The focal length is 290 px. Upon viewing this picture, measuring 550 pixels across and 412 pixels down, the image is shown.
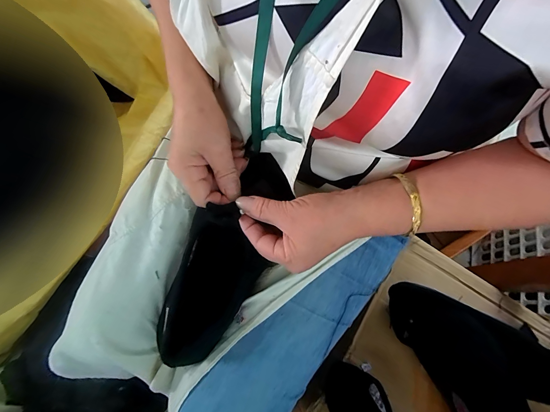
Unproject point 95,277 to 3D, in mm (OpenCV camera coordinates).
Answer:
(-206, 82, 332)

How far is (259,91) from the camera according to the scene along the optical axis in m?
0.231

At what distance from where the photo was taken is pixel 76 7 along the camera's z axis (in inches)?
27.36

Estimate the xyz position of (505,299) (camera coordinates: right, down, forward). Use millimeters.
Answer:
(386, 157, 487)

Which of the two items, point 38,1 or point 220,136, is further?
point 38,1

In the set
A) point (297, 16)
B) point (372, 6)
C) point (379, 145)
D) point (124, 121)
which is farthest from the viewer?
point (124, 121)

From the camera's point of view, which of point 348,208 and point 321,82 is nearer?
point 321,82

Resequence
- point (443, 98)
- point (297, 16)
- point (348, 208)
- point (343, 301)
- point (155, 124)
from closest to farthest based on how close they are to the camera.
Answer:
point (443, 98), point (297, 16), point (348, 208), point (343, 301), point (155, 124)

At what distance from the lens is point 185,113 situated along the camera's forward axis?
277 millimetres

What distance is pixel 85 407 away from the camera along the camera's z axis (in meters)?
0.504

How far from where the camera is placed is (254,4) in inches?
7.73

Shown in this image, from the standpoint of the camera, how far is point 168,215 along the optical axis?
1.117ft

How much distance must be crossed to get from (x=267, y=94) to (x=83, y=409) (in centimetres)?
61.2

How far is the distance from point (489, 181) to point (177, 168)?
273mm

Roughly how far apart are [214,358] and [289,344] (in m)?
0.084

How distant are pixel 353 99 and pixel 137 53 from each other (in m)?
0.841

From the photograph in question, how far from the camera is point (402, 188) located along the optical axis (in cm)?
25.6

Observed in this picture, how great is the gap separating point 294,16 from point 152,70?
0.727m

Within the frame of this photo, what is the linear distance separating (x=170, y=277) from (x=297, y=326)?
0.157m

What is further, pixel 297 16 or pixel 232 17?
pixel 232 17

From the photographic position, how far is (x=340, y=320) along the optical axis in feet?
1.097

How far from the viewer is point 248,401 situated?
0.290m

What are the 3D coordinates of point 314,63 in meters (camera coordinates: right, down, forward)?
(0.023, -0.084, 0.171)
